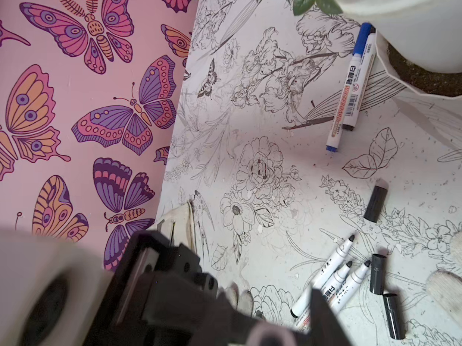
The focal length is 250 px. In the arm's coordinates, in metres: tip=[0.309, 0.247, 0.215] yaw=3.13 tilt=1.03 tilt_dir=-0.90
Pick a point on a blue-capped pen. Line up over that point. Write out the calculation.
Blue-capped pen: pixel (350, 91)
Going straight down, the gripper lands at: (264, 305)
Gap right in the image ≈ -0.046 m, ignoring height (the point only appears right of the landing spot because of the viewpoint)
Gap up in the image ≈ 0.172 m
Image right, in the arm's axes = (cos(yaw), sin(yaw)) = (cos(3.13), sin(3.13)) = (-1.000, 0.012)
Image up, in the arm's axes = (-sin(yaw), cos(yaw)) = (-0.012, -1.000)
Move = gap right × image right + gap up × image up = -0.046 × (-1.000, 0.012) + 0.172 × (-0.012, -1.000) = (0.044, -0.173) m
Target = tip + move = (0.309, 0.247) + (0.044, -0.173) = (0.353, 0.074) m
Distance to move = √(0.044² + (-0.173)²) = 0.179 m
Lined up already (within 0.02 m)? 0.179 ≥ 0.02, so no
